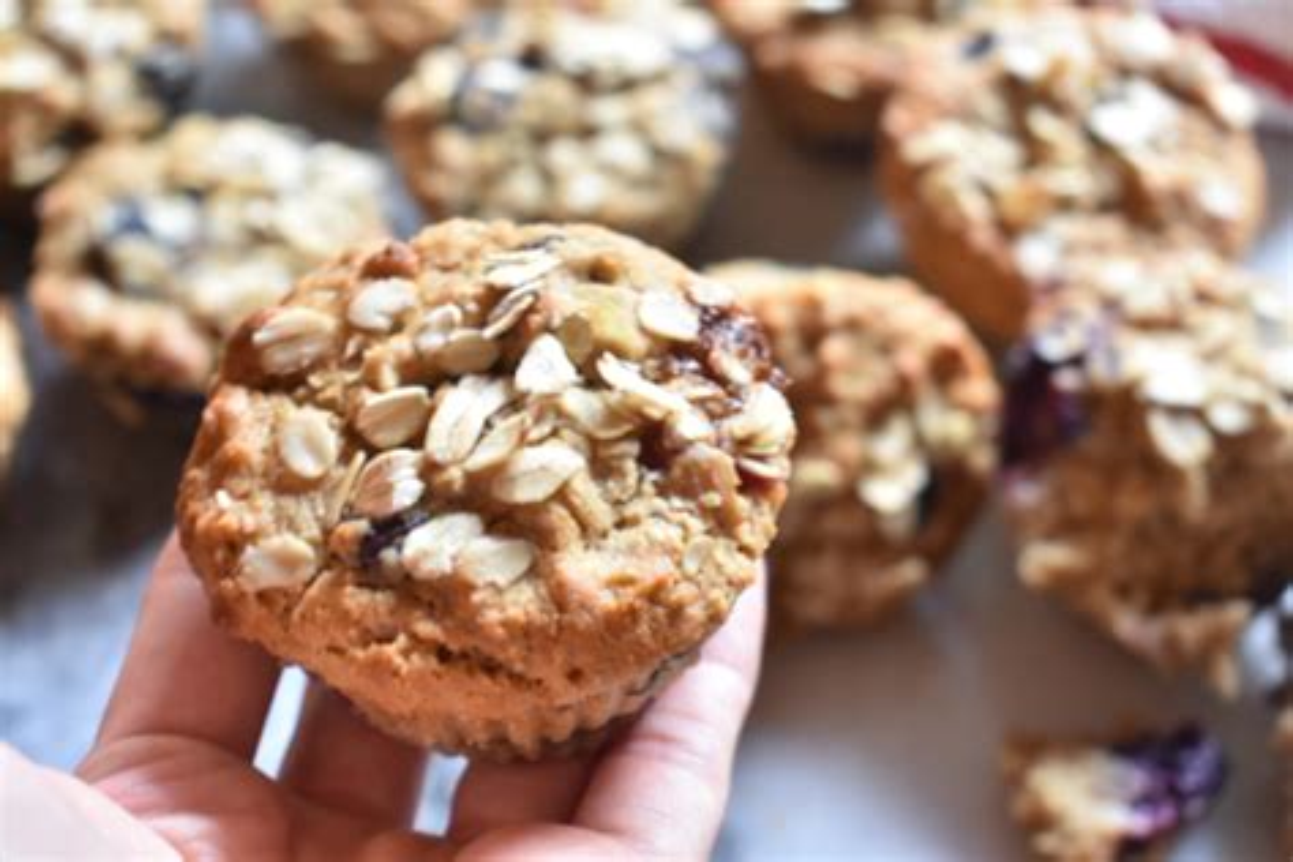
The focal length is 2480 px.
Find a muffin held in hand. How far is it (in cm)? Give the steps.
Position in the image: (489, 478)
Endpoints: (184, 533), (789, 424)
Apparent size = √((789 - 184)² + (533 - 424)²) = 615 px
Actual size ≈ 7.3 cm
Depth = focal length × actual size / apparent size = 2480 × 7.3 / 615 = 29.4 cm
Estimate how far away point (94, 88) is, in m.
0.432
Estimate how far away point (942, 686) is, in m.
0.406
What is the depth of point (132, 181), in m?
0.420
